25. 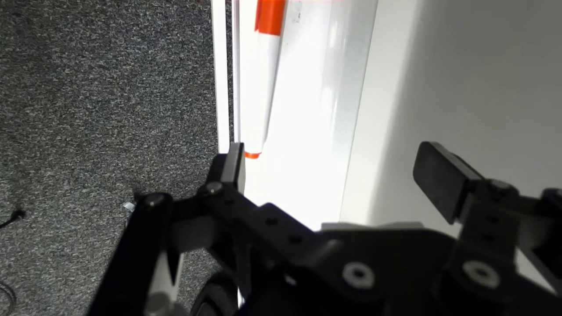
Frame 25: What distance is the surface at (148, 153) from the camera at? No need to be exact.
Approximately 0.89 metres.
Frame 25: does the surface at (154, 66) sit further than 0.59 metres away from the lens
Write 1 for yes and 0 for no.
1
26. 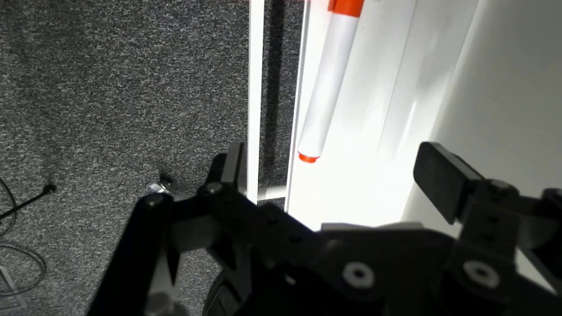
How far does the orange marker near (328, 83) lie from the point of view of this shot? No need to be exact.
About 0.18 metres from the camera.
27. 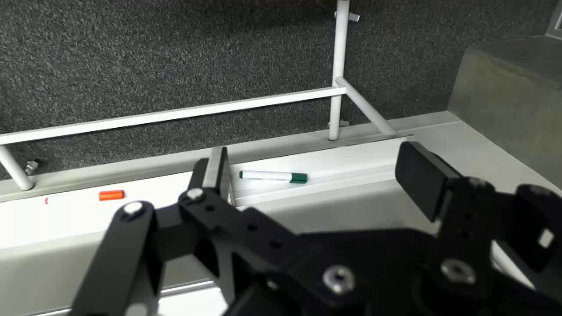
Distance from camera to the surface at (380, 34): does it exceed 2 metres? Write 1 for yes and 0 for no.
0
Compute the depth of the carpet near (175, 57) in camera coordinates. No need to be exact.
It's 1.08 metres away.
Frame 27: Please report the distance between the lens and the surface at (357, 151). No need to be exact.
It's about 0.68 metres away.
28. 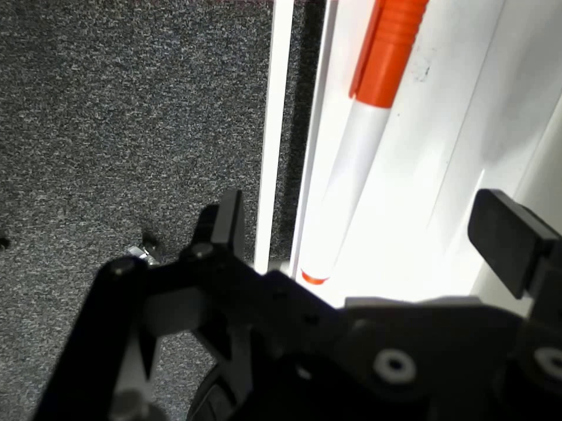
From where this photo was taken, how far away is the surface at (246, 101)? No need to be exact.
It's 0.82 metres away.
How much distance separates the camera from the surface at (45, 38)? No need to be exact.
Its depth is about 0.70 metres.
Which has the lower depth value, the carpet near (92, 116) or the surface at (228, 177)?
The carpet near (92, 116), it seems.
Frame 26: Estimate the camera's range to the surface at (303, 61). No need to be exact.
Around 0.18 metres.
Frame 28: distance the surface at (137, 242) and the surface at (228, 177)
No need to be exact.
Estimated: 0.27 metres.
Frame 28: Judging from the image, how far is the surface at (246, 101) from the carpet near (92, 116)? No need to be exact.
I get 0.30 metres.
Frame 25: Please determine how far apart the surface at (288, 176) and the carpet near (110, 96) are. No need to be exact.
Looks like 0.70 metres.
